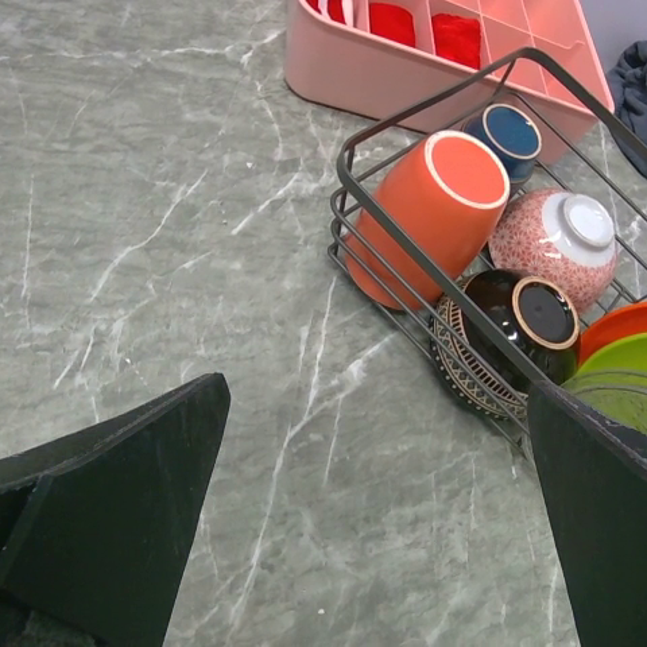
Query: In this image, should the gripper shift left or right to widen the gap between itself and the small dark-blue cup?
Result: Left.
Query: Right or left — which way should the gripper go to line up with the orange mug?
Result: Right.
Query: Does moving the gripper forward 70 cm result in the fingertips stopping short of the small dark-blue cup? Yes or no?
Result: No.
